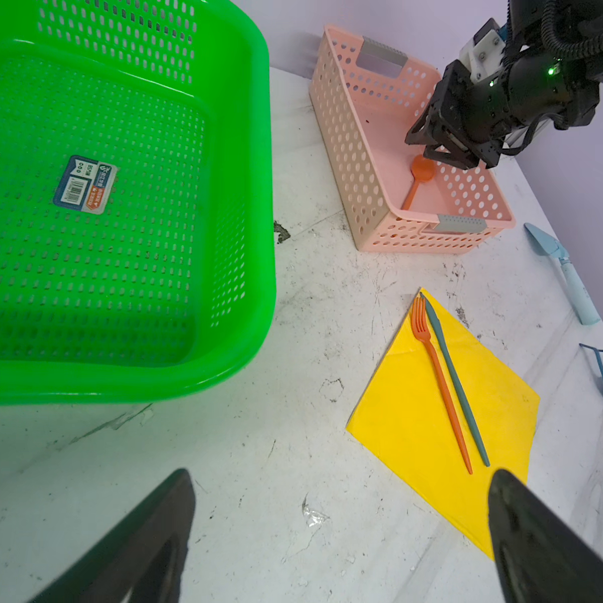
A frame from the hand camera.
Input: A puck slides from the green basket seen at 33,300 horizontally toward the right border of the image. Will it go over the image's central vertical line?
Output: Yes
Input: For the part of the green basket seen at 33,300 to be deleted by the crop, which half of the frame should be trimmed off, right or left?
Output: Left
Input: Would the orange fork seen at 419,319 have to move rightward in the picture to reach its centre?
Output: No
